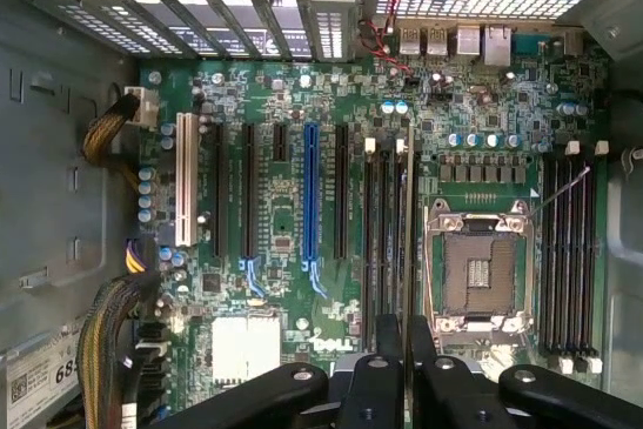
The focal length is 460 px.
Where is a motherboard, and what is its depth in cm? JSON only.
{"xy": [317, 199], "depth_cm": 31.3}
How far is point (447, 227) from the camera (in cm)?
31.5
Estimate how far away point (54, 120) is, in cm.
23.2
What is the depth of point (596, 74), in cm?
32.4
